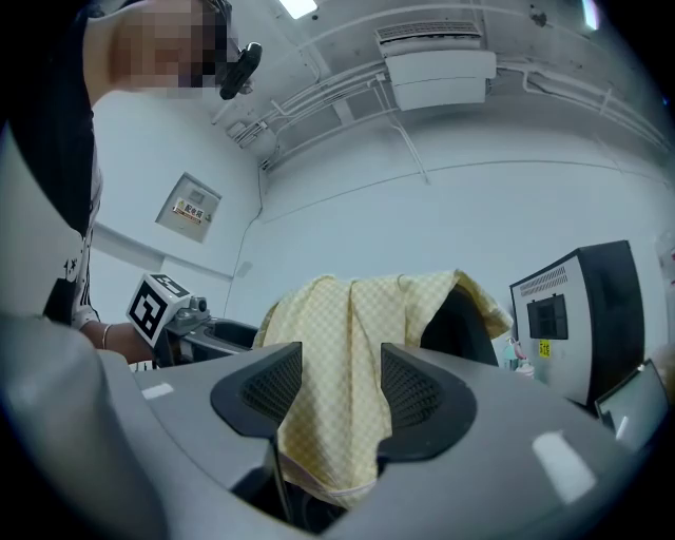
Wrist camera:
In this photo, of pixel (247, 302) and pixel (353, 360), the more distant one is pixel (247, 302).
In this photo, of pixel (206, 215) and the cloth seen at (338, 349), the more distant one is pixel (206, 215).
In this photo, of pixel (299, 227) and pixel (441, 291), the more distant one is pixel (299, 227).
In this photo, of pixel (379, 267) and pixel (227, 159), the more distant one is pixel (227, 159).
